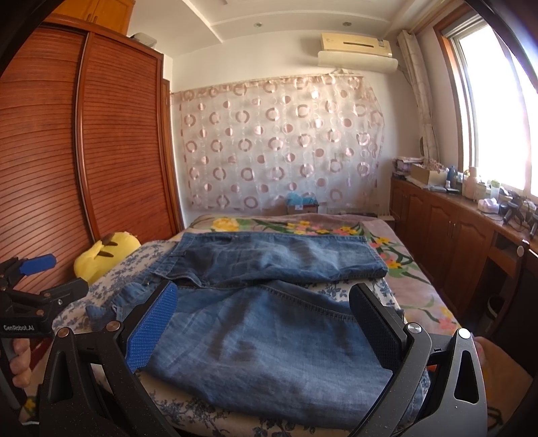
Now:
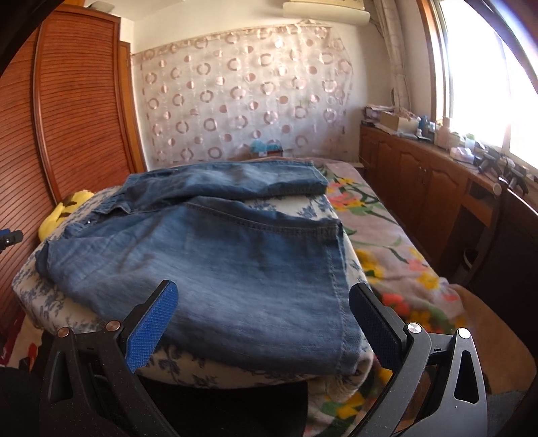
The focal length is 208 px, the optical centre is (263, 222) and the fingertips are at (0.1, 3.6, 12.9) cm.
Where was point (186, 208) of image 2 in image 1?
[268, 293]
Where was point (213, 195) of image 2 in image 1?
[290, 280]
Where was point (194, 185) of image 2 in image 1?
[271, 267]
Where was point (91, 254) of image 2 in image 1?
[171, 332]
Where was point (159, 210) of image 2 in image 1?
[238, 290]
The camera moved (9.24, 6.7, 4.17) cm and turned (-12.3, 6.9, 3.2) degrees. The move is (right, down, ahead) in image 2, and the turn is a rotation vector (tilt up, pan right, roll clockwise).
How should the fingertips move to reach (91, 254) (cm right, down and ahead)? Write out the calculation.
Match in image 1: (171, 332)
Lens distortion: too large to triangulate
Estimated depth ~ 22.1 cm
Right of the camera ~ -24.9 cm
Down from the camera ~ 4.5 cm
From the fingertips = (right, down, depth) - fingertips = (-24.9, 4.5, 22.1) - (0.1, 3.6, 12.9) = (-25.0, 0.9, 9.2) cm
Between the fingers? no
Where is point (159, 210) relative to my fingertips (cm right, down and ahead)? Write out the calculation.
Match in image 1: (238, 290)
Lens distortion: too large to triangulate
Estimated depth ~ 31.6 cm
Right of the camera ~ -17.3 cm
Down from the camera ~ -2.0 cm
From the fingertips = (right, down, depth) - fingertips = (-17.3, -2.0, 31.6) - (0.1, 3.6, 12.9) = (-17.4, -5.6, 18.7) cm
Between the fingers? no
